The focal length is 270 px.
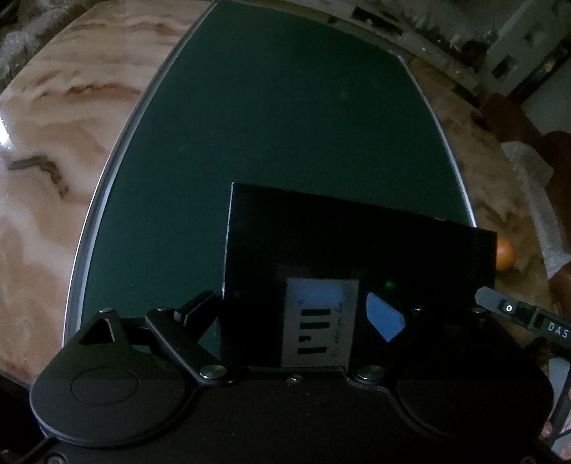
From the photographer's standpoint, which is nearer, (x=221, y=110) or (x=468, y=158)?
(x=221, y=110)

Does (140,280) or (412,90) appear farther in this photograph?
(412,90)

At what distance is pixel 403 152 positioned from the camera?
409 mm

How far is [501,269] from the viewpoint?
0.367 metres

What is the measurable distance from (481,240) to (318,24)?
0.660 m

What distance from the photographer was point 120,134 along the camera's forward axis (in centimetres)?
25.1

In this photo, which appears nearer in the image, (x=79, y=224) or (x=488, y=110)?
(x=79, y=224)

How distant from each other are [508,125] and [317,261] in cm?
168.5

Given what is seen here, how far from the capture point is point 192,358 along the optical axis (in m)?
0.066

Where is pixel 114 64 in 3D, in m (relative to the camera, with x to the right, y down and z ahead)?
(-0.296, -0.279, 0.306)

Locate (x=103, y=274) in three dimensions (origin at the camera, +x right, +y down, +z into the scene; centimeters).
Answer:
(-16.9, 3.9, 19.6)

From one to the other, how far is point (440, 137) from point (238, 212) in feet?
1.715

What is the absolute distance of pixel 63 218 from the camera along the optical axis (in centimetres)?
20.4

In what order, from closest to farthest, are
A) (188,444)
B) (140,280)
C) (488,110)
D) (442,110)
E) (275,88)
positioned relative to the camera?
1. (188,444)
2. (140,280)
3. (275,88)
4. (442,110)
5. (488,110)

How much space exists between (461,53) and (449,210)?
231.0 cm

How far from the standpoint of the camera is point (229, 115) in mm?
315

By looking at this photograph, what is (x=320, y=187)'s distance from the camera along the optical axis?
1.031 feet

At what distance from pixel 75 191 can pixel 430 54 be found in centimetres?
232.0

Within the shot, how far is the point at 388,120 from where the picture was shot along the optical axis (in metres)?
0.436

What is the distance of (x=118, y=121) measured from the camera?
27.0 cm

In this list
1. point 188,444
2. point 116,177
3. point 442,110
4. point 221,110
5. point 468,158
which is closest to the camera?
point 188,444

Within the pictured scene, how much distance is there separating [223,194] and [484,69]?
2846 mm

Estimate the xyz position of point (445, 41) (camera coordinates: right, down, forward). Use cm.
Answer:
(127.3, -156.5, 151.7)
